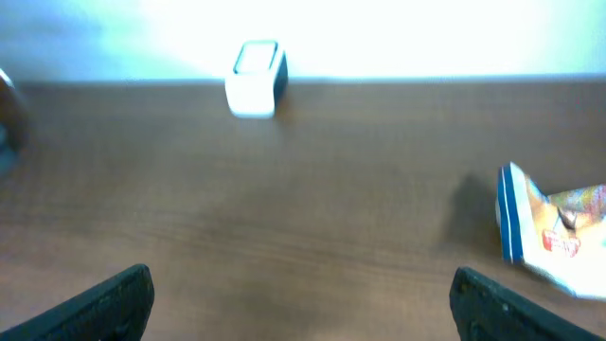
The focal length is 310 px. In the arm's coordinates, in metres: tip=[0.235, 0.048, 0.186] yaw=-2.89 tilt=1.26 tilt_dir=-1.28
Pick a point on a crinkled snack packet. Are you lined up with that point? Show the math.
Crinkled snack packet: at (552, 225)
Going straight down, the gripper lands: below the picture
Gap right in the picture ≈ 0.174 m
Gap up in the picture ≈ 0.095 m
Picture right, in the arm's axes = (cos(yaw), sin(yaw)) = (cos(-2.89), sin(-2.89)) = (-0.969, -0.249)
Picture up, in the arm's axes = (-sin(yaw), cos(yaw)) = (0.249, -0.969)
Move = gap right × picture right + gap up × picture up = 0.174 × (-0.969, -0.249) + 0.095 × (0.249, -0.969) = (-0.145, -0.135) m
Goal = tip + move = (0.235, 0.048) + (-0.145, -0.135) = (0.090, -0.087) m
Length of the move = √((-0.145)² + (-0.135)²) = 0.198 m
Lined up (within 0.02 m)? 0.198 ≥ 0.02, so no
